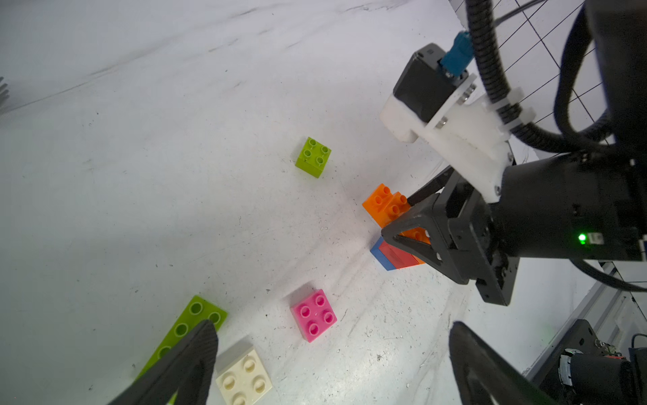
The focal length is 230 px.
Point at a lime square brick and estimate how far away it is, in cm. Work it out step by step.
Position in the image: (312, 156)
Edges: (306, 171), (321, 144)
Size in pixels = sqrt((321 - 306)^2 + (171 - 144)^2) = 31 px
True size ≈ 3.5 cm
Distance from the camera = focal length * true size / size in pixels = 230 * 3.5 / 31 = 26.0 cm
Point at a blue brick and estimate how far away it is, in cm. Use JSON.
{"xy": [378, 254], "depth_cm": 26.0}
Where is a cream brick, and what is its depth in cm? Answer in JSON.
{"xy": [242, 377], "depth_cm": 17.2}
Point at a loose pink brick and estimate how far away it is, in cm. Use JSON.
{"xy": [313, 315], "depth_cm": 20.5}
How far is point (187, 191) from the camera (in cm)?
21.5
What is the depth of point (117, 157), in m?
0.202
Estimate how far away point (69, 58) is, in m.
0.212
